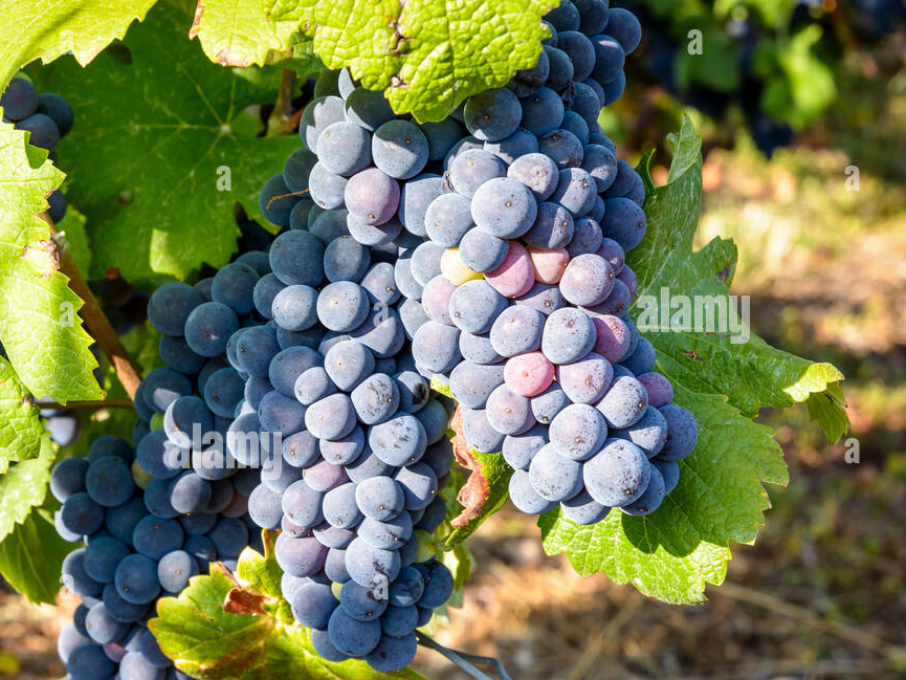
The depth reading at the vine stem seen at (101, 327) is 46.3 cm.
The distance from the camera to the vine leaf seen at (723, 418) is 41.9 cm.
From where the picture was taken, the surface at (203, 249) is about 46.2 cm away.
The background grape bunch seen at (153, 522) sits 47.2 cm from the camera.
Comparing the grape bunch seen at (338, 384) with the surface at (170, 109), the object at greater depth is the surface at (170, 109).
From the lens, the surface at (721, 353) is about 43.8 cm away.
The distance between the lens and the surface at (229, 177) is 46.6 cm.
